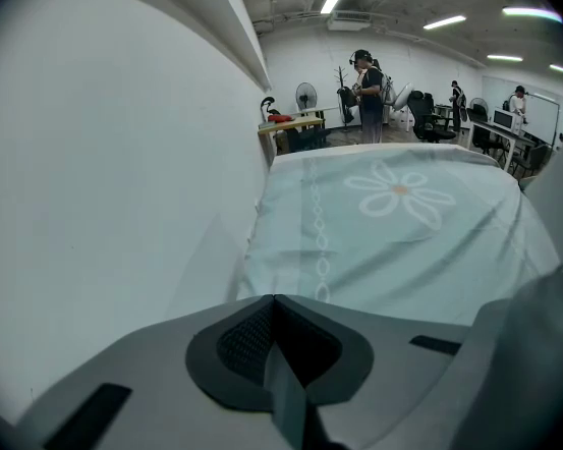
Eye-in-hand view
Of the surface at <156, 251> and the surface at <190, 210>, the one sitting further away is the surface at <190, 210>.
The depth of the surface at <165, 105> is 9.2 in.
The surface at <207, 94> lies at roughly 16.6 in from the camera.
Of the surface at <142, 148> and the surface at <163, 190>, the lower depth value goes to the surface at <142, 148>.
The surface at <236, 173> sits 26.1 in from the camera.
